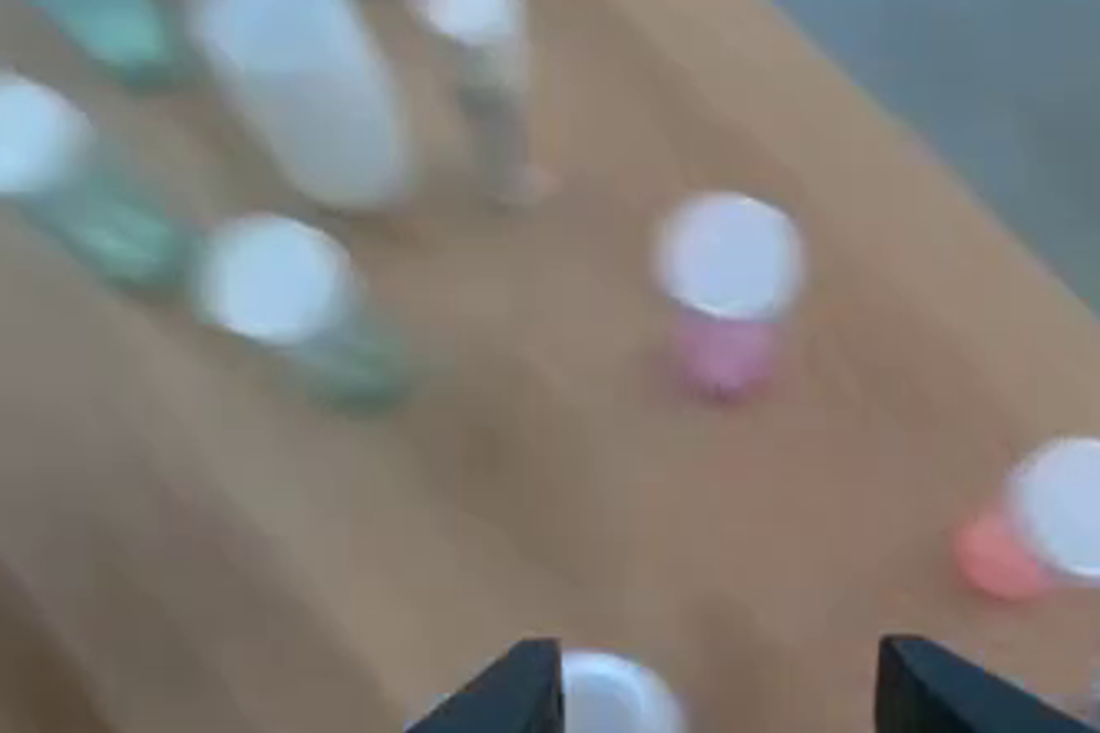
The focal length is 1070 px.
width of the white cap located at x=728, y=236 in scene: 28 millimetres
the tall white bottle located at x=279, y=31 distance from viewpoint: 226 millimetres
